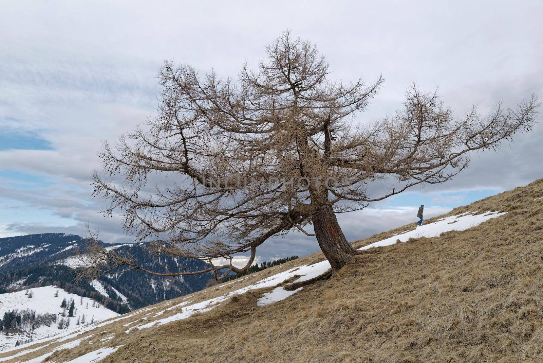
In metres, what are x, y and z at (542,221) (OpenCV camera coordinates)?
(7.58, 1.11, 8.49)

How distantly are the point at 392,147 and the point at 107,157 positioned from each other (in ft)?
27.9

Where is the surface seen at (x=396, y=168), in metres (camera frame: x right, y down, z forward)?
(4.22, -0.44, 10.23)

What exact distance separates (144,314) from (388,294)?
2017cm

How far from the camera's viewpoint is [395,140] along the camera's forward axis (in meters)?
9.34

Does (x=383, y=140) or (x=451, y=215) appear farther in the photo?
(x=451, y=215)

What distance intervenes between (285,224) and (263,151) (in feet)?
9.49

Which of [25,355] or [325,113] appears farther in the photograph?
[25,355]

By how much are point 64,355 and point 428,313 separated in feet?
53.4

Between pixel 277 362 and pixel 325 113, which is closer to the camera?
pixel 277 362

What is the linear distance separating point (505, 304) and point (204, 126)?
835cm

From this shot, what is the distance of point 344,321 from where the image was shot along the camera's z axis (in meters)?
6.16

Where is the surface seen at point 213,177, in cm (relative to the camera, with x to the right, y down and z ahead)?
(-163, -11, 858)

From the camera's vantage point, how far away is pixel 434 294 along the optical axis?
6.14 metres

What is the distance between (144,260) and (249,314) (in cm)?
546

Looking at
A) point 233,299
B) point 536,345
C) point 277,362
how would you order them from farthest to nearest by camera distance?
point 233,299, point 277,362, point 536,345

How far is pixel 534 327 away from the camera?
4.23 m

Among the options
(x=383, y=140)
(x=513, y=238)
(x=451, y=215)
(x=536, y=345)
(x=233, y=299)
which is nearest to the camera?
(x=536, y=345)

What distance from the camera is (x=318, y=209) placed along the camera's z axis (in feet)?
34.5

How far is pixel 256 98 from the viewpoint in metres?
11.0

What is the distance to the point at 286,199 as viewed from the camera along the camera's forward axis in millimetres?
8344

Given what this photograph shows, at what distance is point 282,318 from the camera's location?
26.2 ft

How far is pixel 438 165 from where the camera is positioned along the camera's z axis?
1066 cm
